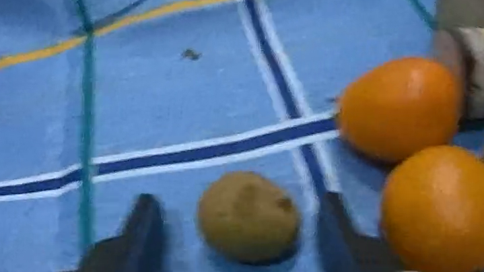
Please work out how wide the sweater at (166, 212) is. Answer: Sweater not visible
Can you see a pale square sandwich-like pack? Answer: No
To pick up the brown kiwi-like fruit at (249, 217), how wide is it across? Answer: 0.029 meters
